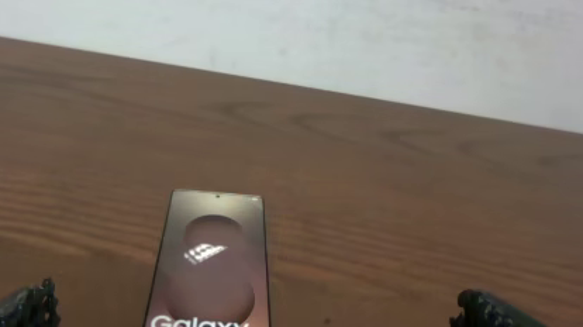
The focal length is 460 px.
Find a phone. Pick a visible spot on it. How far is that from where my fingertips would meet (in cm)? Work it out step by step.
Where the fingertips would meet: at (263, 315), depth ≈ 9.5 cm
Phone: at (206, 322), depth ≈ 27.2 cm
Ahead = object depth - fingertip depth = 27.2 - 9.5 = 17.7 cm
Right of the fingertips ≈ -3.6 cm
Down from the fingertips ≈ 6.7 cm
Total distance = √(ahead² + right² + down²) = √(17.7² + (-3.6)² + 6.7²) = 19.3 cm
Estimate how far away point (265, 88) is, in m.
0.594
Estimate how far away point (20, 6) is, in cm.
56.3
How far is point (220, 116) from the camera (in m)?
0.510
